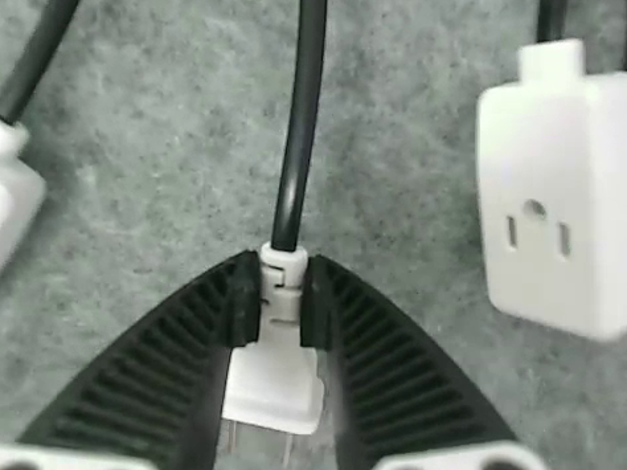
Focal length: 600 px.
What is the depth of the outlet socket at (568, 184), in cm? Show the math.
True size ≈ 6.0 cm
Edges: (563, 40), (574, 333)
Apparent size = √((574 - 563)² + (333 - 40)²) = 293 px
Depth = focal length · true size / apparent size = 600 · 6.0 / 293 = 12.3 cm
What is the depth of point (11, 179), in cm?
12.7
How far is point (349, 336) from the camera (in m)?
0.104
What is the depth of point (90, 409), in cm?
8.4
